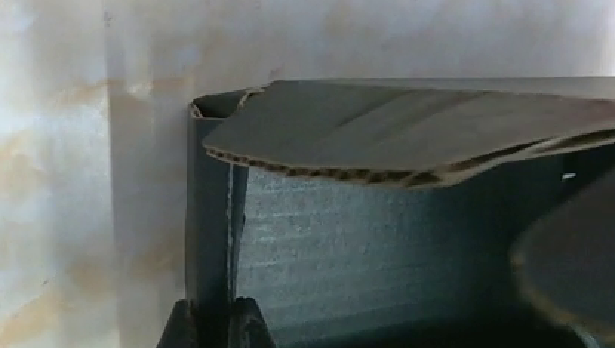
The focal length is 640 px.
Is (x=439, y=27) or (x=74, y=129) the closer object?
(x=74, y=129)

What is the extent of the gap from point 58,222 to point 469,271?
0.420 feet

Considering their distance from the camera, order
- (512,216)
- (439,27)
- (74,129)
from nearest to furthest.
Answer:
(74,129)
(439,27)
(512,216)

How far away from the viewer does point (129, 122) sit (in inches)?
5.42

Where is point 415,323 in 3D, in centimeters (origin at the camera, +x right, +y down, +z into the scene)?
(3.3, 4.6, 19.9)

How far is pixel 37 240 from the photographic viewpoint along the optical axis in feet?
0.430

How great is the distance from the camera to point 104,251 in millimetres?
140

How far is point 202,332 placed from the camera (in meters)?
0.135

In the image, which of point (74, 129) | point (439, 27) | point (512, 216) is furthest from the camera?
point (512, 216)

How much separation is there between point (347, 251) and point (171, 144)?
0.061m

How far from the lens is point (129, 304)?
0.480 ft

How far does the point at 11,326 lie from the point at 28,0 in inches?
2.71

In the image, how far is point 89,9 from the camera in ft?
0.420

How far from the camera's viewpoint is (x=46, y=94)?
12.7 cm

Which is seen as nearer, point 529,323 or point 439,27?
point 439,27

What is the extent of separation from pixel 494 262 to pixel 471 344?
0.027 m

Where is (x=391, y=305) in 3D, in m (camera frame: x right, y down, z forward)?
(0.024, 0.039, 0.192)

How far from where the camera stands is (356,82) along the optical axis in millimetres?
157

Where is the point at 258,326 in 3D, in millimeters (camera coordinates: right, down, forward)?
(-10, 30, 125)

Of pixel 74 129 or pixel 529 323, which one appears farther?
pixel 529 323

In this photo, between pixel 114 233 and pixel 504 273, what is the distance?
0.130 metres

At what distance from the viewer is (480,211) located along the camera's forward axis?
203 mm

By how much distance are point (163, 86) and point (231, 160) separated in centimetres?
2.5
